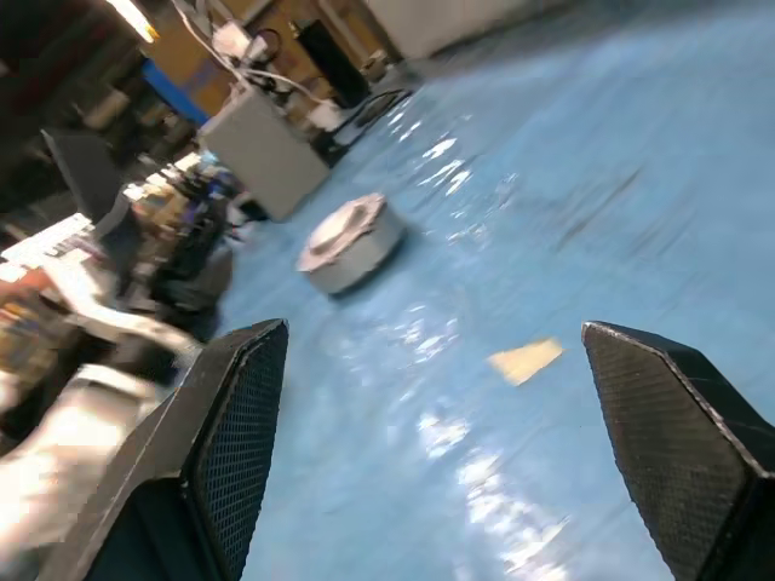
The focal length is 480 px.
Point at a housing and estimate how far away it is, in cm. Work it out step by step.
Pixel: (352, 241)
Edges: (309, 279), (392, 209)
Size in pixels = √((392 - 309)² + (279 - 209)²) = 109 px
Physical size ≈ 8.5 cm
Depth = focal length · physical size / size in pixels = 480 · 8.5 / 109 = 37.4 cm
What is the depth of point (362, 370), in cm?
29.5
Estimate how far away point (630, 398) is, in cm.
8.5
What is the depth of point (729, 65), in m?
0.267
